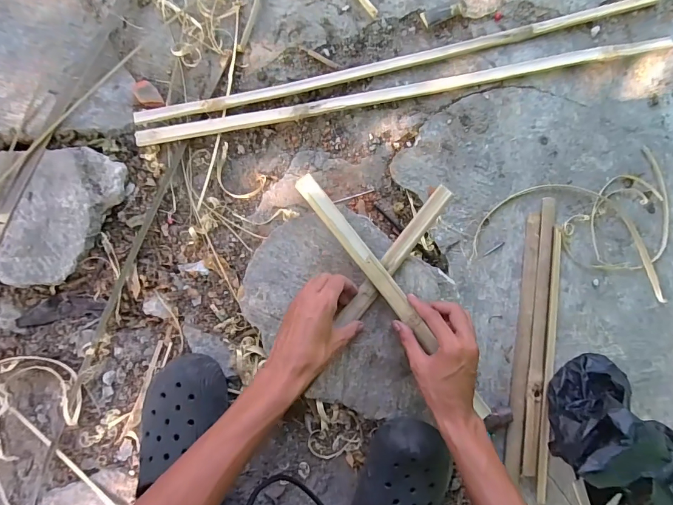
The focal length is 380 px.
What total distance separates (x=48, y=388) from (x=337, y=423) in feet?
1.387

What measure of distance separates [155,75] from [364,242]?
0.441 meters

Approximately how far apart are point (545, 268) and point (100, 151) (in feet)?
2.312

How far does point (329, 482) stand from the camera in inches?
22.59

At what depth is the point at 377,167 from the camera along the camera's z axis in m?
0.617

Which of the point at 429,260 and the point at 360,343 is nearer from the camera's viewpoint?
the point at 360,343

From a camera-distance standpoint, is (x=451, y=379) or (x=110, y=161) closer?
(x=451, y=379)

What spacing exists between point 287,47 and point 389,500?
70.2 cm

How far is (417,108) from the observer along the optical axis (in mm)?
627

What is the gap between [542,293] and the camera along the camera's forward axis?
0.571 meters

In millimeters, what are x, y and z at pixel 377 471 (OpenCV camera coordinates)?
(57, 296, 513)

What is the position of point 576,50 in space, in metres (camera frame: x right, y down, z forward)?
(0.421, -0.353, 0.646)

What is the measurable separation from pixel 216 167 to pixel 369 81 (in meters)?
0.290

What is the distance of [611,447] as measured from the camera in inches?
16.82

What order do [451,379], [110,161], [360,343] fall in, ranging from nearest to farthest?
[451,379]
[360,343]
[110,161]

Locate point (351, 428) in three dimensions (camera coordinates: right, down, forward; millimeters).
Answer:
(24, 266, 577)

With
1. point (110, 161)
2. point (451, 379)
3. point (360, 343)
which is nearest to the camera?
point (451, 379)

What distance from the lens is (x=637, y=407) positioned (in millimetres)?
559

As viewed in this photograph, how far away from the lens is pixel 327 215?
0.512 metres

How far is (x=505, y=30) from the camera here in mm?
647

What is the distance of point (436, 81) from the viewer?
2.072 feet

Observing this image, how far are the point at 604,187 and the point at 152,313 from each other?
0.742 m
